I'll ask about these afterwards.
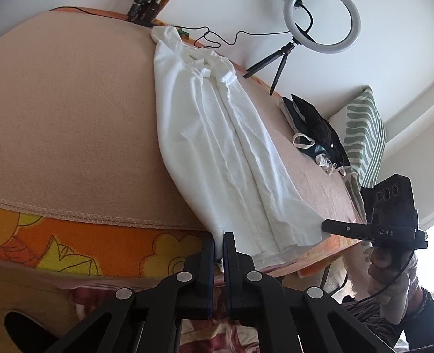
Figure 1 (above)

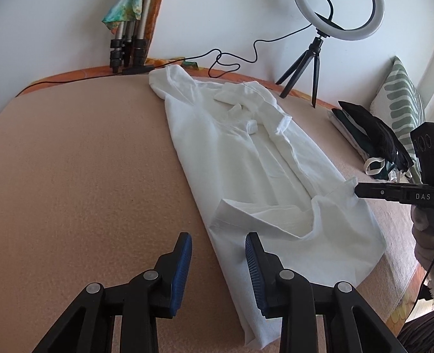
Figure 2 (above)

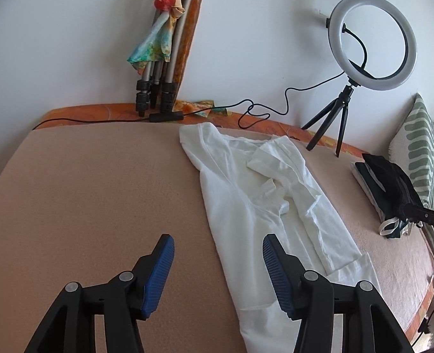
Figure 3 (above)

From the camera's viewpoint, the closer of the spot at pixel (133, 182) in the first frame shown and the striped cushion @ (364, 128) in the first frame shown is the spot at pixel (133, 182) in the first frame shown.
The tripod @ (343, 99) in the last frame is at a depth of 390 mm.
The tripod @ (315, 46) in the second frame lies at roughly 376 mm from the camera.
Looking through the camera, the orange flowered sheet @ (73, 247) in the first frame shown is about 102 mm away.
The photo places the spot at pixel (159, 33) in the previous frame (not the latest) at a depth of 354 mm.
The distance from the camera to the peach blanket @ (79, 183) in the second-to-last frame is 150 mm.
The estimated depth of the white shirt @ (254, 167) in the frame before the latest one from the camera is 199 mm.
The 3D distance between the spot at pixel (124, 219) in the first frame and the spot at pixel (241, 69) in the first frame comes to 646 mm.
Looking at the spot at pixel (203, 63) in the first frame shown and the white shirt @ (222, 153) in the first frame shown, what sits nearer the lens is the white shirt @ (222, 153) in the first frame shown.
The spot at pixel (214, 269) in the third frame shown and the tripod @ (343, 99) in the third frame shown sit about 478 mm from each other.
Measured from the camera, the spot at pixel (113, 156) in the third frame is 270 mm away.
